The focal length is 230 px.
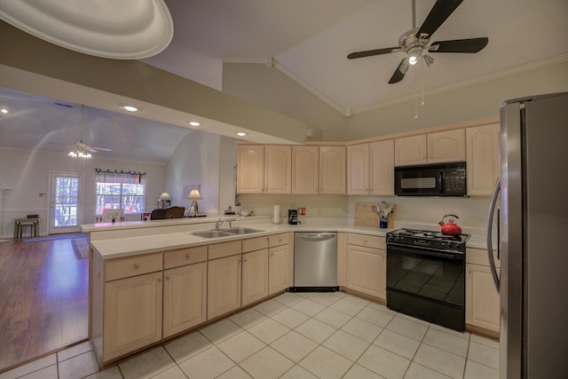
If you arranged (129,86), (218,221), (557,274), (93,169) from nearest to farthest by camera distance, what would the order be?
(557,274) < (129,86) < (218,221) < (93,169)

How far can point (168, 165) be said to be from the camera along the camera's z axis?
29.3 ft

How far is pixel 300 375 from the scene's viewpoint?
1.75 m

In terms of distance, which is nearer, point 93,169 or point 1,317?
point 1,317

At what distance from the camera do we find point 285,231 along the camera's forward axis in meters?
3.10

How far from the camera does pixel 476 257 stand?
228 cm

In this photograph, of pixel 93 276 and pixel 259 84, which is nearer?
pixel 93 276

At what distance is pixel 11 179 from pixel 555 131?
10348 millimetres

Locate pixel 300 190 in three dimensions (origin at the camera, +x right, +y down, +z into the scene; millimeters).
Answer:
(255, 14, 3570)

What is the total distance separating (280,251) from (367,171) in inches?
67.8

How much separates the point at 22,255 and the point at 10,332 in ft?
13.0

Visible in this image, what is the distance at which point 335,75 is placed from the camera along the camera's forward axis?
138 inches

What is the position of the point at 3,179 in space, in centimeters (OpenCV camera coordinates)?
(-771, -27, 633)

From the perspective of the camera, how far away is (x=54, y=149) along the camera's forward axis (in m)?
6.95

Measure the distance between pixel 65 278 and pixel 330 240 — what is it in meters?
4.18

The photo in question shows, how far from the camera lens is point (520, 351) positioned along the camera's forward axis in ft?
3.40

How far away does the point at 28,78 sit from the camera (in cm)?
154

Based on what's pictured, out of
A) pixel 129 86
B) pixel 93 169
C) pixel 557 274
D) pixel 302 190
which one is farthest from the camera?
pixel 93 169

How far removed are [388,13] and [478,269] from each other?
271cm

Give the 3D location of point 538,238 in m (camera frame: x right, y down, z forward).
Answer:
(1.12, 0.21, 1.01)

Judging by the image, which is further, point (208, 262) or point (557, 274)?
point (208, 262)

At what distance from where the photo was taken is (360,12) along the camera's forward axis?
2.38 metres

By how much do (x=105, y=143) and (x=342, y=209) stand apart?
24.2ft
